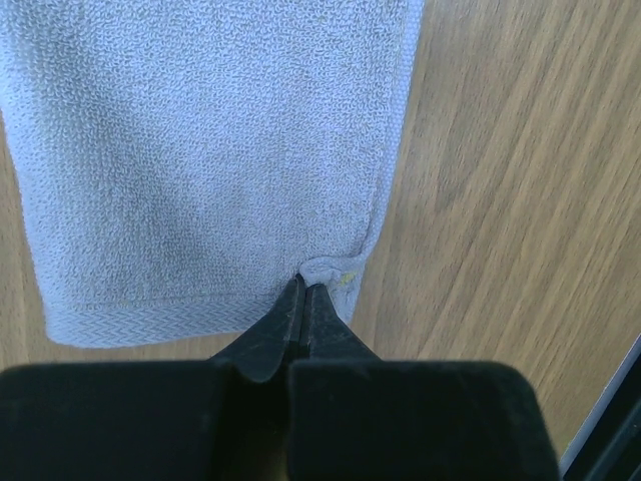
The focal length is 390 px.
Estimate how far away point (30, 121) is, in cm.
11.9
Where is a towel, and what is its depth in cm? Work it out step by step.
Location: (203, 145)
Edge pixels: (17, 173), (392, 173)
Apparent span = 392 − 17 = 375 px
True span ≈ 12.5 cm
Distance from the camera = focal length × true span / apparent span = 390 × 12.5 / 375 = 13.0 cm
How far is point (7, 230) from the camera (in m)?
0.141
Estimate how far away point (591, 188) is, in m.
0.146
